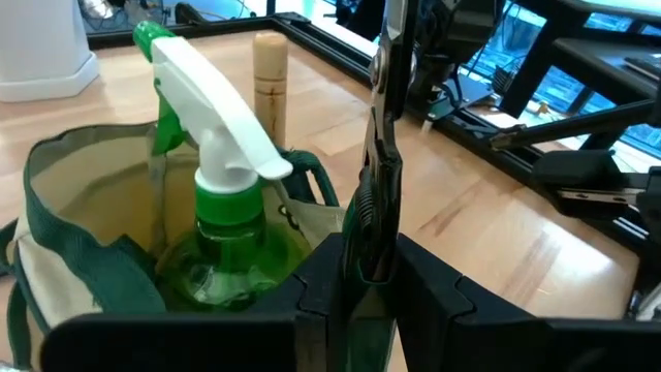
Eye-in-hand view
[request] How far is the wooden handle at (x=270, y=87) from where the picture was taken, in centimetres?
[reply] 17.6 centimetres
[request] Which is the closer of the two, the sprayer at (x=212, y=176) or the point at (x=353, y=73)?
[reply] the sprayer at (x=212, y=176)
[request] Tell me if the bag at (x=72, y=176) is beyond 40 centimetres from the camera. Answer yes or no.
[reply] no
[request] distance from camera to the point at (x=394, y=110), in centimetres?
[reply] 9.0 centimetres
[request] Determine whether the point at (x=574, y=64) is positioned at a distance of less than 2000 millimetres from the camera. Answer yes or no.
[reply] yes
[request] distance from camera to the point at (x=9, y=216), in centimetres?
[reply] 27.7 centimetres
